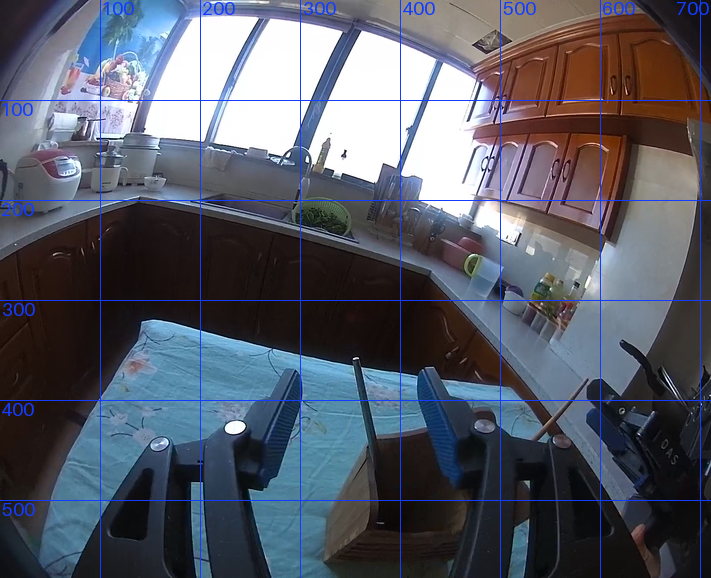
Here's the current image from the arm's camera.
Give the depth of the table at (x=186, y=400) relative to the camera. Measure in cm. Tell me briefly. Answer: 27.2 centimeters or so.
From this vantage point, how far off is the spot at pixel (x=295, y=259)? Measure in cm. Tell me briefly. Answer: About 113.4 centimeters.
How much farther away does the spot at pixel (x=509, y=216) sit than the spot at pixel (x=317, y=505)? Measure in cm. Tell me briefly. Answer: 128.8 centimeters more distance.
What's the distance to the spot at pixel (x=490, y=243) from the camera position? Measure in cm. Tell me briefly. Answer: 162.5 centimeters.
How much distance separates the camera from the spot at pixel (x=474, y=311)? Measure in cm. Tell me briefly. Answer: Somewhere near 90.0 centimeters.
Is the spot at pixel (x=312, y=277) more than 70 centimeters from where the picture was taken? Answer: Yes
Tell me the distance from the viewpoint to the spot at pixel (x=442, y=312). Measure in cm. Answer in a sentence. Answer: The camera is 110.7 centimeters from the spot at pixel (x=442, y=312).
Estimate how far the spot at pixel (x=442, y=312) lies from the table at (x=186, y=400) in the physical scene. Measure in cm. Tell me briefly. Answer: Just about 100.9 centimeters.
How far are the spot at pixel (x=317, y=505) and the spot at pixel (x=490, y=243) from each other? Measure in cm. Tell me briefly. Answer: roughly 177.9 centimeters
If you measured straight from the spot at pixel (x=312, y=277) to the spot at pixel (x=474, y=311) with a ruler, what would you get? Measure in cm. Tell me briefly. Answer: approx 65.6 centimeters
